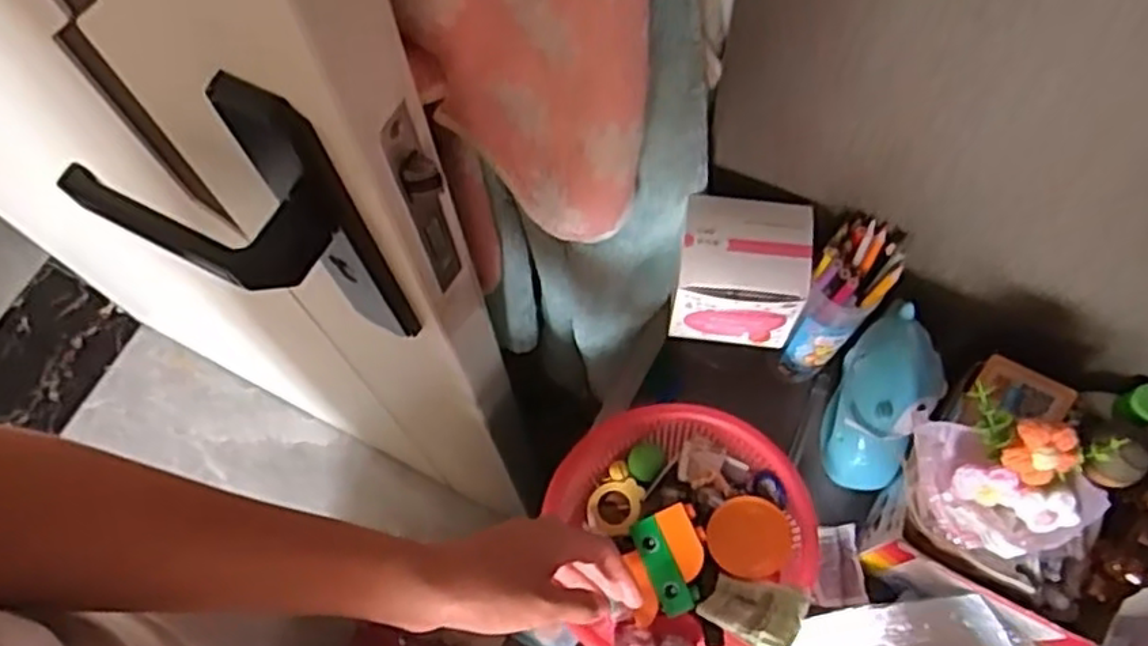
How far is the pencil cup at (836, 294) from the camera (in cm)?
56.8
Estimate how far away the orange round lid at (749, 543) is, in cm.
56.2
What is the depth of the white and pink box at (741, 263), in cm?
55.2
